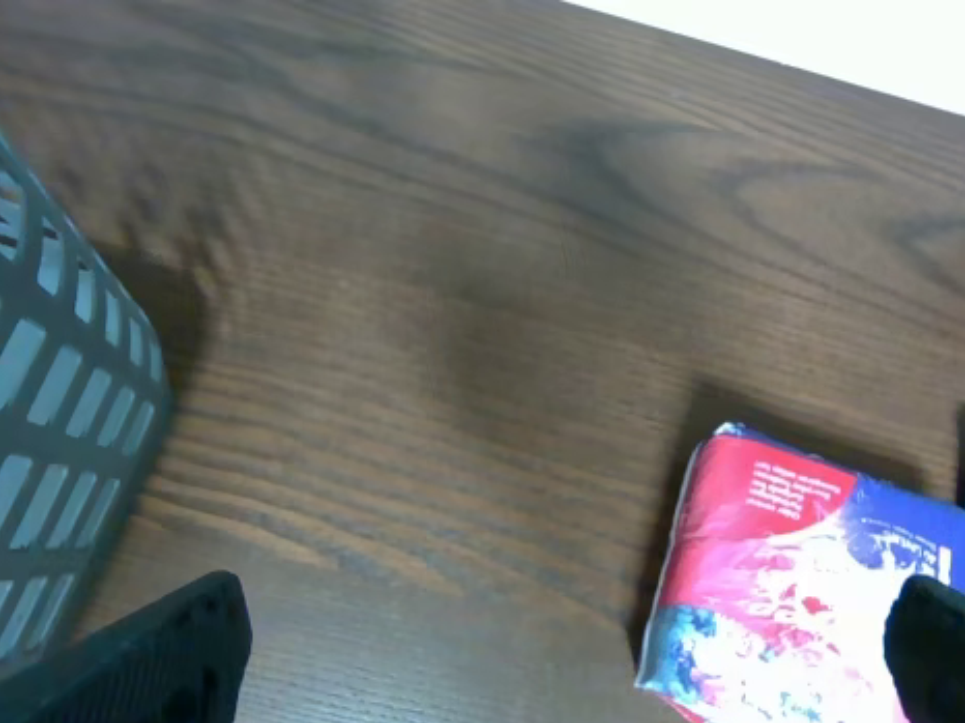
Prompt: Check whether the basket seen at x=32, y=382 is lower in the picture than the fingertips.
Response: No.

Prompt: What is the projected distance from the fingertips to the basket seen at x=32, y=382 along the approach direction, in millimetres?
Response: Roughly 128 millimetres ahead of the tips.

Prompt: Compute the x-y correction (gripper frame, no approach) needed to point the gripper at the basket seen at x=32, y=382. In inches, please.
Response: The gripper should go 7.0 inches to the left and 1.1 inches down.

